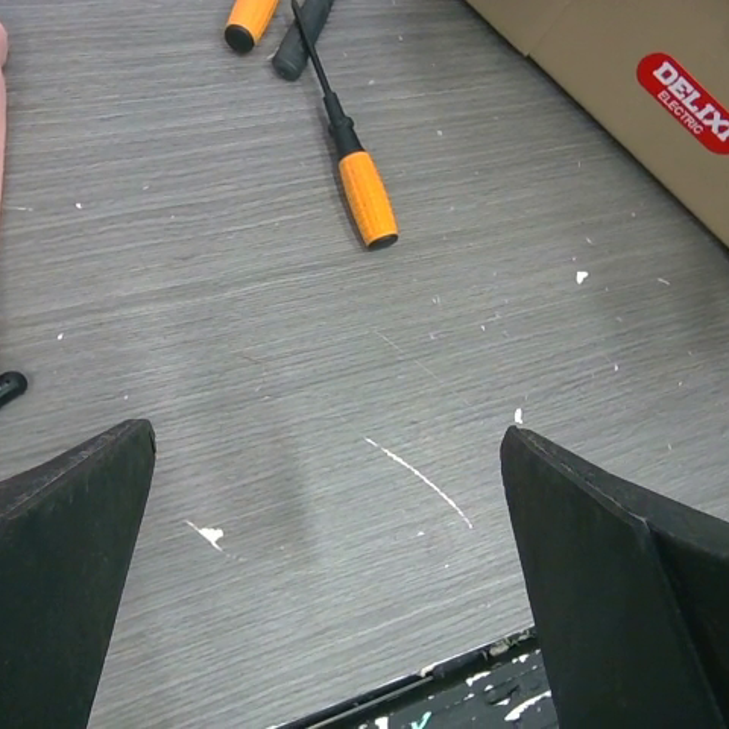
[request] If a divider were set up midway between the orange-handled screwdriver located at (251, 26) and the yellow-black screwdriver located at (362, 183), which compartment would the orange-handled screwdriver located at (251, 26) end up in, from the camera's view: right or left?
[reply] left
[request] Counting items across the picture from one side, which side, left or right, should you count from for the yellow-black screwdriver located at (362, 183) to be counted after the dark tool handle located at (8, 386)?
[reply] left
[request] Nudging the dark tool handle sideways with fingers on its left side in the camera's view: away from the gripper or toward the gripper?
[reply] toward the gripper
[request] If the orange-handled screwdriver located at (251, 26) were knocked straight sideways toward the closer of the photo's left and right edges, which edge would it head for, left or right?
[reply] left
